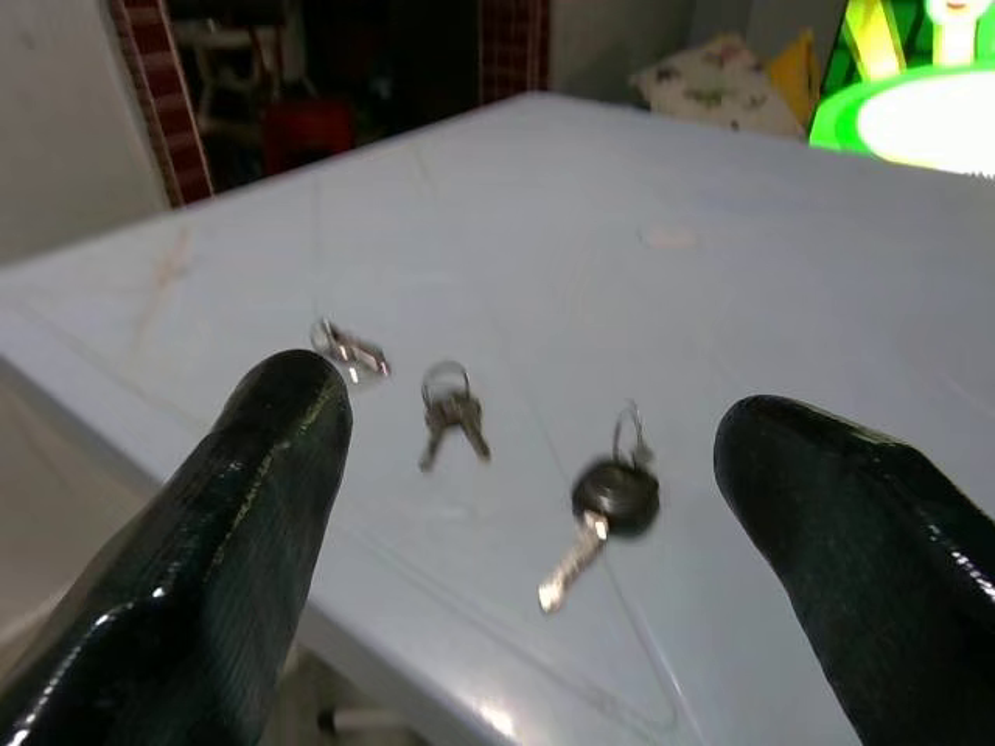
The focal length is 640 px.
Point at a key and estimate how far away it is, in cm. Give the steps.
Pixel: (616, 493)
Edge pixels: (573, 497), (630, 535)
Apparent size = sqrt((630 - 573)**2 + (535 - 497)**2) = 69 px
Physical size ~ 2.9 cm
Depth = focal length * physical size / apparent size = 640 * 2.9 / 69 = 26.9 cm
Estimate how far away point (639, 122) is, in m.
0.897
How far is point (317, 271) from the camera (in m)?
0.476
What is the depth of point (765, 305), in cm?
43.3
